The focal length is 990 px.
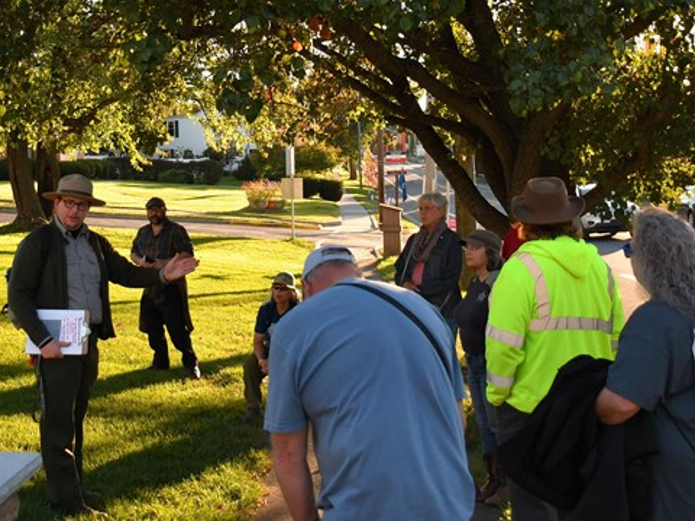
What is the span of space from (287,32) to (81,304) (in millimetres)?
3248

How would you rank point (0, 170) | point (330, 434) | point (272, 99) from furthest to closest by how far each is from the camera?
point (0, 170) > point (272, 99) > point (330, 434)

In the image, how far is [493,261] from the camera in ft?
20.7

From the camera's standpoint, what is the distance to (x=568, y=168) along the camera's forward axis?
31.1 ft

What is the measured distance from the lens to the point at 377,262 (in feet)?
78.2

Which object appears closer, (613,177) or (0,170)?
(613,177)

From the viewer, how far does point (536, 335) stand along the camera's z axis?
4542 millimetres

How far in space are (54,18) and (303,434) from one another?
758 centimetres

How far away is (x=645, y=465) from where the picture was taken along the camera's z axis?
3.46 m

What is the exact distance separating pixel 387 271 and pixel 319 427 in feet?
60.4

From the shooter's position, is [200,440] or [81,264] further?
[200,440]

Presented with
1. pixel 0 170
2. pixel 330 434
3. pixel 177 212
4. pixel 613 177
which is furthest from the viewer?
pixel 0 170

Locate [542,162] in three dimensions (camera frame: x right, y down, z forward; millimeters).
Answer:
(1842, -924, 9349)

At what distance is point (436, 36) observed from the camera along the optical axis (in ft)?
31.9

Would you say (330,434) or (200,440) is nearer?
(330,434)

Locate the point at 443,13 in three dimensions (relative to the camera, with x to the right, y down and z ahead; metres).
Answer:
(0.67, -1.72, 6.88)

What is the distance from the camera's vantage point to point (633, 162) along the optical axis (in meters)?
9.14

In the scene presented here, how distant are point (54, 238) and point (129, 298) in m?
10.8

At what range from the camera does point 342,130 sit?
43.6ft

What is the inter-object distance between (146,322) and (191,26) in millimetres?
3480

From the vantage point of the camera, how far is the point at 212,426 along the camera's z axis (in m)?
8.23

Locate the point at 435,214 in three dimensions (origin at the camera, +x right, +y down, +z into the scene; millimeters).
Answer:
(673, -350, 7604)

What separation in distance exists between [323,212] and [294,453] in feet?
141
